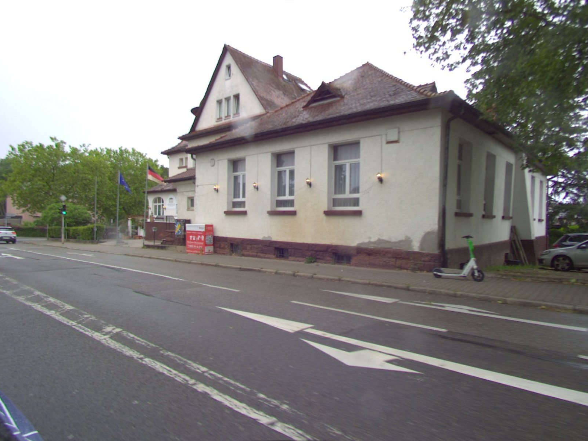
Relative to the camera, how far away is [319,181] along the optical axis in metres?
13.8

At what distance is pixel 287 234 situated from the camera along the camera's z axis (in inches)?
587

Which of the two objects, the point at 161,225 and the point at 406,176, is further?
the point at 161,225

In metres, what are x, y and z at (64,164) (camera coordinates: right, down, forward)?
(-27.24, -6.46, 43.33)

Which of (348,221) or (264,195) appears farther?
(264,195)

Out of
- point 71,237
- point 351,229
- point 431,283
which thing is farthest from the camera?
point 71,237

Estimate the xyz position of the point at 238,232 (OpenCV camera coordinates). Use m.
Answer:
(-2.59, 0.54, 17.02)

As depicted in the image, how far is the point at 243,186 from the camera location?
1730 cm

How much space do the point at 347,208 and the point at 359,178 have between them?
45.1 inches

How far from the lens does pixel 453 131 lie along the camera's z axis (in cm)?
1147

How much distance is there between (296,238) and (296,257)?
71 centimetres

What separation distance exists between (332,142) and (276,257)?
5170 millimetres

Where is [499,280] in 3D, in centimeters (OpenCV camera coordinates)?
(514, 146, 922)

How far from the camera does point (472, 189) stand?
12978 millimetres

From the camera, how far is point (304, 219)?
14.3 meters

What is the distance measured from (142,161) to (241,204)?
123 feet

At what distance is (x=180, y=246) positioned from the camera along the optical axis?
20.4m

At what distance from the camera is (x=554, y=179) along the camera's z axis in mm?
29286

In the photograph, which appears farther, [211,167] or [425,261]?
[211,167]

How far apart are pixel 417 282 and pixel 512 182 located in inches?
448

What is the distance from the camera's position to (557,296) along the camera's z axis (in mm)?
7413

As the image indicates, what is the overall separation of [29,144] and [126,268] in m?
37.5

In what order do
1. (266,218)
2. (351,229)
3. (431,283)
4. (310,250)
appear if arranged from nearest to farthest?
1. (431,283)
2. (351,229)
3. (310,250)
4. (266,218)
